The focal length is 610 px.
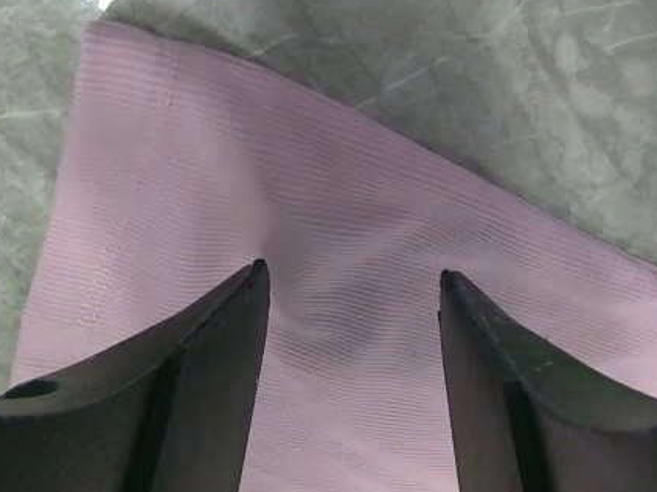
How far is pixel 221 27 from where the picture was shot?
0.130 metres

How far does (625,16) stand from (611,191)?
47 mm

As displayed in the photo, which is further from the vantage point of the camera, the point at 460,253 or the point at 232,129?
the point at 460,253

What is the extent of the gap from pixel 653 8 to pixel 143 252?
0.137 metres

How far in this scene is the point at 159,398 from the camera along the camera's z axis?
81 mm

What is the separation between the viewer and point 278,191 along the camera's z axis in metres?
0.153

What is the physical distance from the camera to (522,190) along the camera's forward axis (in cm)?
15.5

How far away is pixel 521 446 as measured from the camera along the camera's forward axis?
0.067 metres

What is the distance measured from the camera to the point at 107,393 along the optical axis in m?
0.074

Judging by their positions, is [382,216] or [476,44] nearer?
[476,44]

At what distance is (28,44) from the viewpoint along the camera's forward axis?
13.1 cm

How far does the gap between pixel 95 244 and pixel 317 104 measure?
6.8cm

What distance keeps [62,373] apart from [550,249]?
12.8cm

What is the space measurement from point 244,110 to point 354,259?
2.00 inches

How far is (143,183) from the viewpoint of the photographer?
0.496 ft

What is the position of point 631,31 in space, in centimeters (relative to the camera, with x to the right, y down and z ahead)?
(7.0, -5.0, 13.3)

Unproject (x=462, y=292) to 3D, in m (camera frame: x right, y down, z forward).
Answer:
(0.027, 0.009, 0.123)

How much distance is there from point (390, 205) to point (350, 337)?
0.151 feet

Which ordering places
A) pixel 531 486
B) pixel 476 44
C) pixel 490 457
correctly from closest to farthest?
pixel 531 486
pixel 490 457
pixel 476 44

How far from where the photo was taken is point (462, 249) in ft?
0.543

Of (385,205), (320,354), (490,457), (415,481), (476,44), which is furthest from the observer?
(415,481)

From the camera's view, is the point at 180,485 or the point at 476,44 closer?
the point at 180,485

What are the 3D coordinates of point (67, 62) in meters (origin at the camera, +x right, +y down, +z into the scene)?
(-0.056, -0.040, 0.134)
